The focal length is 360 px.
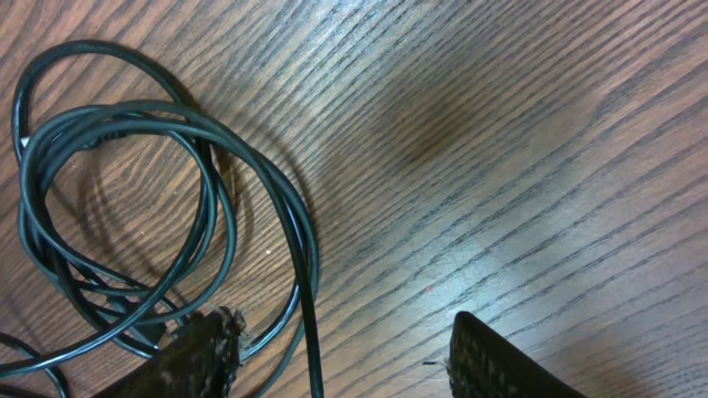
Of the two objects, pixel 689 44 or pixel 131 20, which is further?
pixel 131 20

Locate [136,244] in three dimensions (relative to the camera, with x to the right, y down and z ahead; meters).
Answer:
(-0.105, 0.023, 0.175)

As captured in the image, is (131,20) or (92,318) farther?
(92,318)

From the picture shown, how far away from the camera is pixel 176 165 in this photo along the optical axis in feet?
0.51

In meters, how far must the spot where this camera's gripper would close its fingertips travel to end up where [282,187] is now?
0.07

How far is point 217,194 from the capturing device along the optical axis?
5.91 inches

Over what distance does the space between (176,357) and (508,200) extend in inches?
4.76

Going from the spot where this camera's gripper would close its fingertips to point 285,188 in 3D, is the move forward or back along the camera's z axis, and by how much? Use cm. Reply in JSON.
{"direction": "forward", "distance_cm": 5.1}

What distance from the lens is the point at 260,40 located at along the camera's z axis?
13.2 cm

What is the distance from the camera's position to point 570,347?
156 millimetres

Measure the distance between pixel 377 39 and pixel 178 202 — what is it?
0.11 m

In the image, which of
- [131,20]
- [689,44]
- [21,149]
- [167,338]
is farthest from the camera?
[167,338]

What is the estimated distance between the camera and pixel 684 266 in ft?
0.45

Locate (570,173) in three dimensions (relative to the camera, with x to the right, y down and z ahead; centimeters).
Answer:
(8.0, -0.9, 13.0)

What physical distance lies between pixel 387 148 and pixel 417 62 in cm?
3.3

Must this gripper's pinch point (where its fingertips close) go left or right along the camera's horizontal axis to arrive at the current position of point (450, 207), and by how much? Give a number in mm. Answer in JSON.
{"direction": "right", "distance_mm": 40}

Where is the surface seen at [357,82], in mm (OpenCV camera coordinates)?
(3, -42, 132)

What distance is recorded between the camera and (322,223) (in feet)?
0.51

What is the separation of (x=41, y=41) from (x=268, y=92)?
98 millimetres

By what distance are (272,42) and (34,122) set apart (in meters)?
0.12

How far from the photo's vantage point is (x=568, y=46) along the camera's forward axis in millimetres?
117

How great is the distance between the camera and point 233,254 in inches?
6.36

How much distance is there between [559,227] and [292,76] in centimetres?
11.7

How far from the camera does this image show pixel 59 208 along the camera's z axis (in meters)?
0.17

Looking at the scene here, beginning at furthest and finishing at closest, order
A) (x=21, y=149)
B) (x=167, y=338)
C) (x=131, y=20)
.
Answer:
(x=167, y=338), (x=21, y=149), (x=131, y=20)

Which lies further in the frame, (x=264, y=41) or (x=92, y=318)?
(x=92, y=318)

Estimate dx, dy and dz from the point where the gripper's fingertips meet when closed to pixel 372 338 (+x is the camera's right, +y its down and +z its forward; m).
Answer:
(0.010, 0.033, 0.077)
